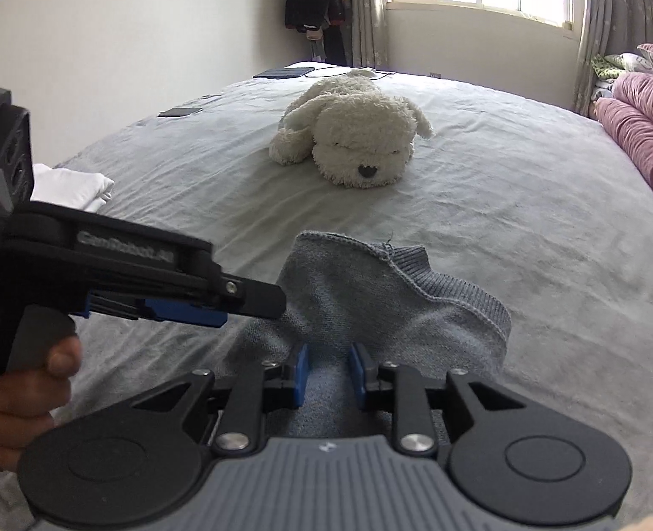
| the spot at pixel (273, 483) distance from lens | 4 centimeters |
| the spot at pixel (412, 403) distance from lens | 7 centimeters |
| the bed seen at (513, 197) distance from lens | 35 centimeters |
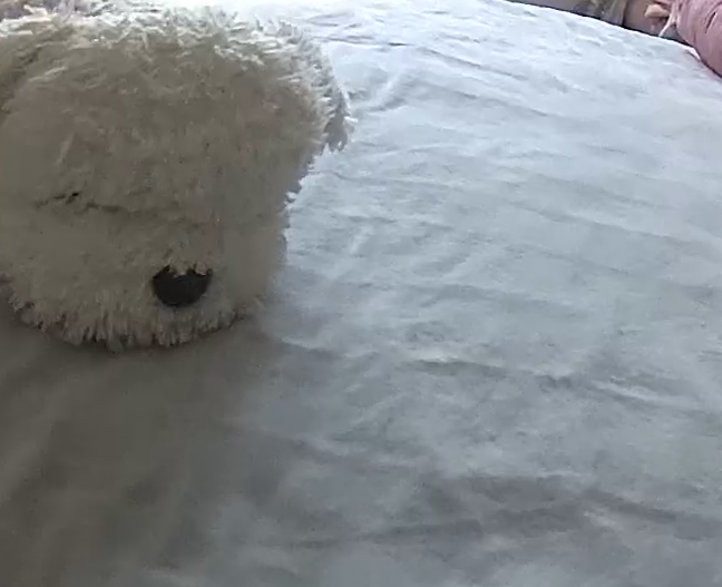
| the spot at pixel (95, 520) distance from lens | 21 centimeters |
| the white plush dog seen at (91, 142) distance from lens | 26 centimeters |
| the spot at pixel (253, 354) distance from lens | 30 centimeters |
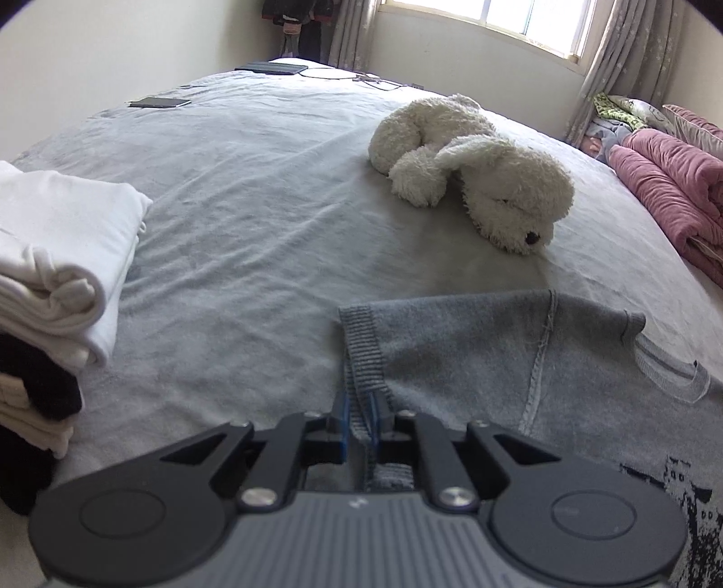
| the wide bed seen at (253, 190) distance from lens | 33 centimeters |
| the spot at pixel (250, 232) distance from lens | 28 centimeters |
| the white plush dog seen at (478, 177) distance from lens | 32 centimeters |
